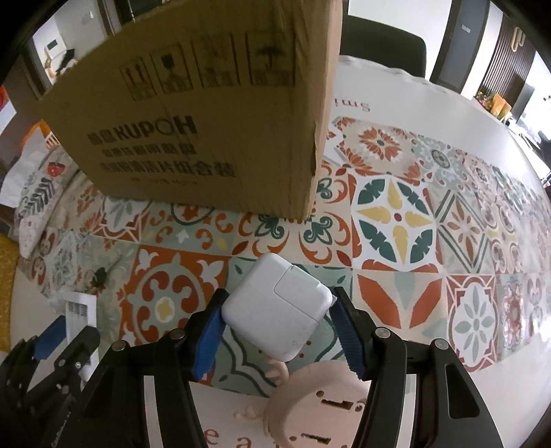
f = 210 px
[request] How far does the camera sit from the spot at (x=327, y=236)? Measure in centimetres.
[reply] roughly 16.1 centimetres
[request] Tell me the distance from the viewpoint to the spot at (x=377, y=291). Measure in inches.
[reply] roughly 5.6 inches
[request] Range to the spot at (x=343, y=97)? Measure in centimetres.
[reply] roughly 24.9 centimetres
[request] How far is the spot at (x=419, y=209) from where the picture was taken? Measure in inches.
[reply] roughly 6.6 inches
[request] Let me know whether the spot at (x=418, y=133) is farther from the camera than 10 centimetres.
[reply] yes
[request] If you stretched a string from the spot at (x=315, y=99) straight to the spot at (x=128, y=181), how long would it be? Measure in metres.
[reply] roughly 0.166 metres
